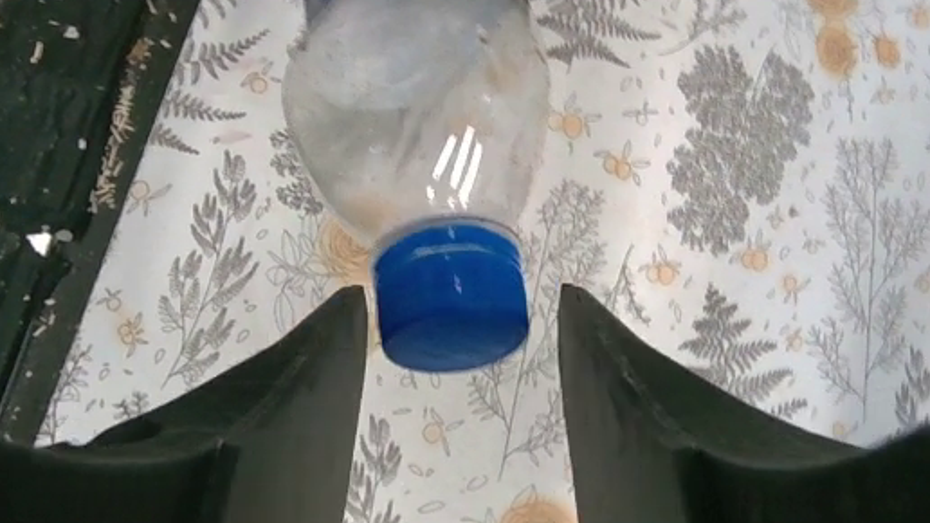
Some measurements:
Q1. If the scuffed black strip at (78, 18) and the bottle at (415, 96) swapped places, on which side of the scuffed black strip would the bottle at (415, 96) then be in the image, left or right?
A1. Left.

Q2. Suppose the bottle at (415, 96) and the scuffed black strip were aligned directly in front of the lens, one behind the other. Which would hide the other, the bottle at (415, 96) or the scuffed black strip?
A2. The bottle.

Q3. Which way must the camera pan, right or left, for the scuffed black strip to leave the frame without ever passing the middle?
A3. Right.

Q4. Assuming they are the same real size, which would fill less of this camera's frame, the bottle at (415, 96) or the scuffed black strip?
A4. The scuffed black strip.

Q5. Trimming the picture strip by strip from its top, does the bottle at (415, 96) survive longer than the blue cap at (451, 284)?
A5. No.

